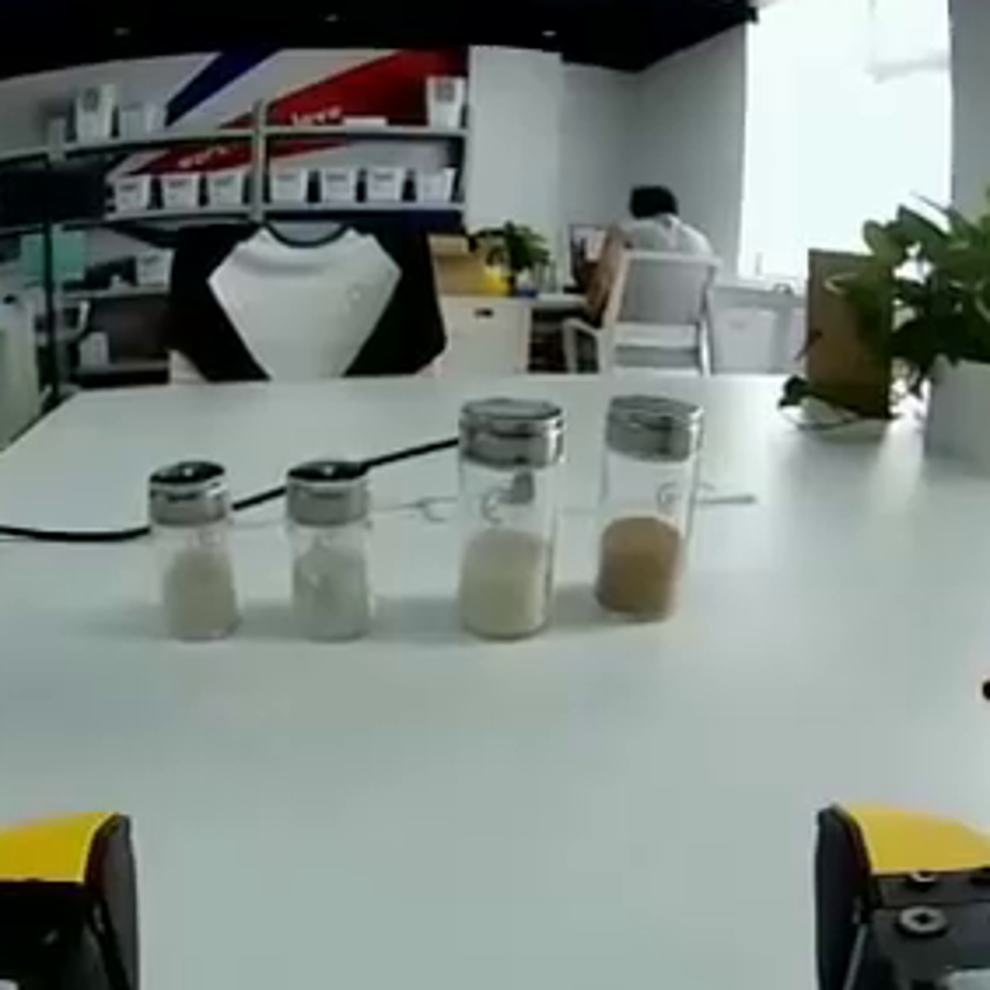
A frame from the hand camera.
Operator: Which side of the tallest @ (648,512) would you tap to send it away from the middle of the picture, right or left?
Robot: Left
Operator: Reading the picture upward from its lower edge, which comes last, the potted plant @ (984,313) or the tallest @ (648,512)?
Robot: The potted plant
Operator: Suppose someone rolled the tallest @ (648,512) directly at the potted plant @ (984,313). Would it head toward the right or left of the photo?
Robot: Right
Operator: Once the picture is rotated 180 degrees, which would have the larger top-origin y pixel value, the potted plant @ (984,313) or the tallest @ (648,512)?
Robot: The potted plant
